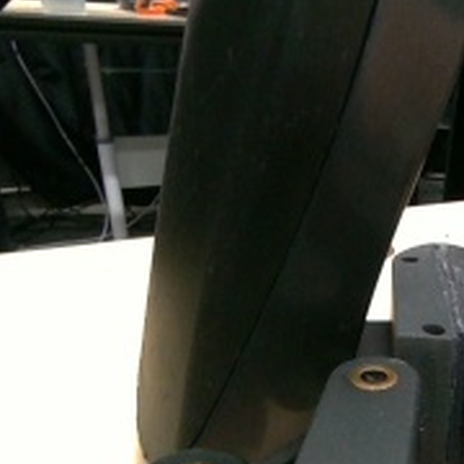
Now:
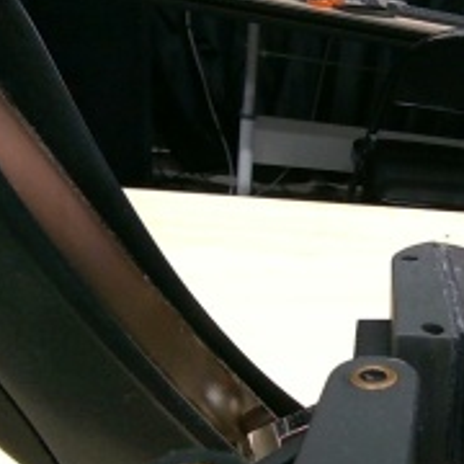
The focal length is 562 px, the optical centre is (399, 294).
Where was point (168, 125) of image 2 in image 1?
[21, 161]
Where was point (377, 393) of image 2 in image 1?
on the gripper
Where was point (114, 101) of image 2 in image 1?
out of view
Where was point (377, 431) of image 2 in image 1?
on the gripper
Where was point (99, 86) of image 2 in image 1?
out of view
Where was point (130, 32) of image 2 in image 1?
out of view
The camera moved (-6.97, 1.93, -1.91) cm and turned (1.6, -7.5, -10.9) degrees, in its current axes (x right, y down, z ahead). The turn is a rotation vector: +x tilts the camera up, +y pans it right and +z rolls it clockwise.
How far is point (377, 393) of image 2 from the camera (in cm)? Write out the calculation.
Match in image 1: it moves with the camera, so can't triangulate
Estimated depth ~ 7.3 cm
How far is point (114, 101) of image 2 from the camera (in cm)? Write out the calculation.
Match in image 1: out of view, so can't triangulate
Estimated depth ~ 149.9 cm
